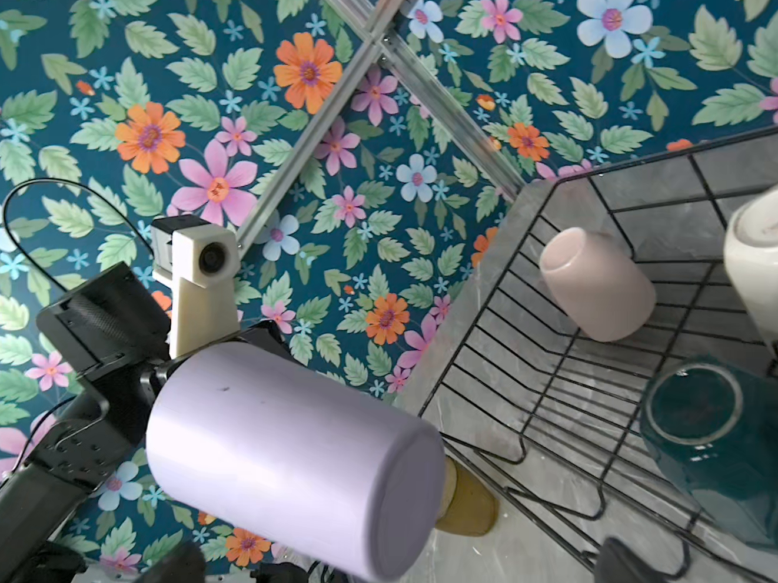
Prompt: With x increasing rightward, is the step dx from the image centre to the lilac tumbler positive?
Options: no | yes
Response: no

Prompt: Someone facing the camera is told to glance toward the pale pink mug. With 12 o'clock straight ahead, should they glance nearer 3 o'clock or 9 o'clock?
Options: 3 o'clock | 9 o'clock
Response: 9 o'clock

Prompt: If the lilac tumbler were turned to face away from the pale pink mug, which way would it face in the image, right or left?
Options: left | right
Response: left

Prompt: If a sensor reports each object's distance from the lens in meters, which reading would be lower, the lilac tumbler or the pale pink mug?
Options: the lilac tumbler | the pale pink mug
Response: the lilac tumbler

